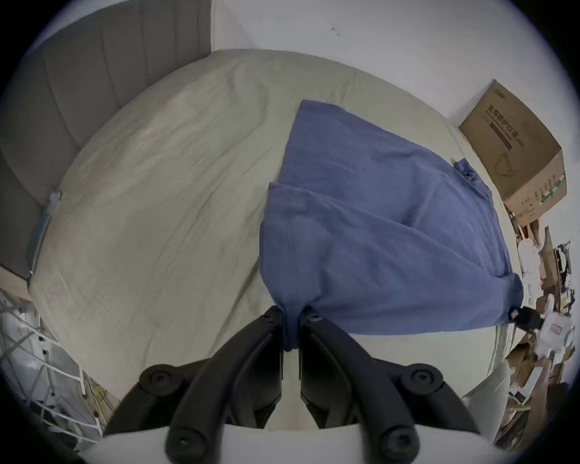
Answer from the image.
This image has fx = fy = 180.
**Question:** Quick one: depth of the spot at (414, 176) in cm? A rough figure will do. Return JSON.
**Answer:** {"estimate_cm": 24}

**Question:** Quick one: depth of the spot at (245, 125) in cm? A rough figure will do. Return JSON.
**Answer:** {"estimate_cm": 24}

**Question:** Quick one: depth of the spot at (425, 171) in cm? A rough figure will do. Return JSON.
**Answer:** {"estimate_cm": 25}

